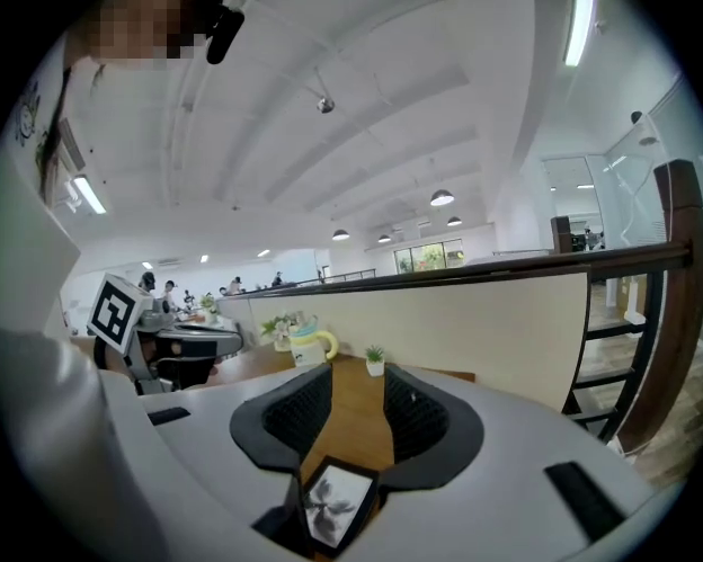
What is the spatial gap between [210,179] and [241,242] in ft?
6.025

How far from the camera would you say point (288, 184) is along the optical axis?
12.505ft

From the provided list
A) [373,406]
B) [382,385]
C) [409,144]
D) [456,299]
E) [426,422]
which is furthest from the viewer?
[409,144]

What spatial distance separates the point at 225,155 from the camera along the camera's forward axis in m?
2.435

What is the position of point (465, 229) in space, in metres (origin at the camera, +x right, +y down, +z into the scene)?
(3.448, -1.575, 4.433)

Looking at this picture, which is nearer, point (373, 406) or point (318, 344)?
point (373, 406)

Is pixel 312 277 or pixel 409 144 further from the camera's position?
pixel 312 277

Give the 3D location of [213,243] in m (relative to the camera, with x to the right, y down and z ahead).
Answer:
(-3.717, -0.999, 3.819)

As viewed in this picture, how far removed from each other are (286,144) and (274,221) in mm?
2495

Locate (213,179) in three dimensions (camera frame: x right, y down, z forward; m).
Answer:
(-3.157, -2.307, 2.926)

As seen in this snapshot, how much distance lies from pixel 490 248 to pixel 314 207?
17.417 feet

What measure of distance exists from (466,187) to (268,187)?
17.911ft

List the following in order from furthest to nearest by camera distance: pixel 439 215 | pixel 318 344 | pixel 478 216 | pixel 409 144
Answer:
pixel 439 215 → pixel 478 216 → pixel 409 144 → pixel 318 344

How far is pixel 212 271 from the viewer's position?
4183 mm

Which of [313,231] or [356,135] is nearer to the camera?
[356,135]

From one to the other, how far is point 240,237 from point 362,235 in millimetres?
3952

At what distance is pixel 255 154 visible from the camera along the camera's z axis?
267.2cm

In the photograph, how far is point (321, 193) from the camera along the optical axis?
4.439 m

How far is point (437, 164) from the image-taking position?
3372 millimetres

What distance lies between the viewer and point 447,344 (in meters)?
0.410

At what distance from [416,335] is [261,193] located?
495.2 cm

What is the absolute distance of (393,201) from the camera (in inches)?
192.09

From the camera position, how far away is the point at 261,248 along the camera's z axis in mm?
4537
